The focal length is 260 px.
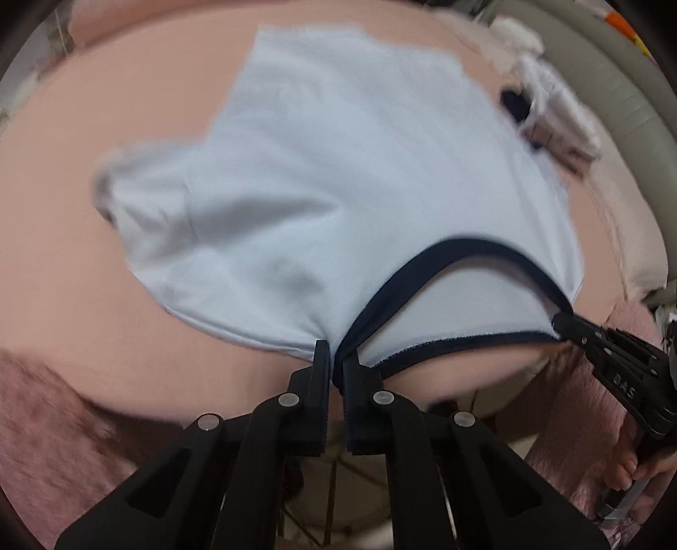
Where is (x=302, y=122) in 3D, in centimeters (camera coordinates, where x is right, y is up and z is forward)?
(-2.4, 12.7, 18.2)

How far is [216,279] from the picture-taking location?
5.58 inches

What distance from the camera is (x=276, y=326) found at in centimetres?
13.7

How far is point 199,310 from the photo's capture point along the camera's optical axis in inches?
5.27

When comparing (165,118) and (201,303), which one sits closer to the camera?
(201,303)

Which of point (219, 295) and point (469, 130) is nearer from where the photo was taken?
point (219, 295)

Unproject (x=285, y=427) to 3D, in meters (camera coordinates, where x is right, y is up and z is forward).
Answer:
(-0.014, -0.044, 0.070)

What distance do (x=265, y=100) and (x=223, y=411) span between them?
0.241m

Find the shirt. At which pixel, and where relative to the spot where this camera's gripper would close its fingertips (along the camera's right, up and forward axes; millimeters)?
(339, 178), offset (4, 105, 39)

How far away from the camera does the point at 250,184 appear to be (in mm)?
151

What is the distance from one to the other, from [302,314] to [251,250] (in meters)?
0.049

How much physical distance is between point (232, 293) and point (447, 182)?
17.7cm

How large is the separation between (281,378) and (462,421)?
9.7 cm

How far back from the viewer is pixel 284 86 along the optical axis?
0.637ft

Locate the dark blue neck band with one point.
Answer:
(427, 258)

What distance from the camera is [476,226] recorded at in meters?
0.177

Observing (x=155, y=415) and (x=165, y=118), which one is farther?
(x=165, y=118)

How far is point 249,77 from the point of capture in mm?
193

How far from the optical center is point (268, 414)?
0.072 m
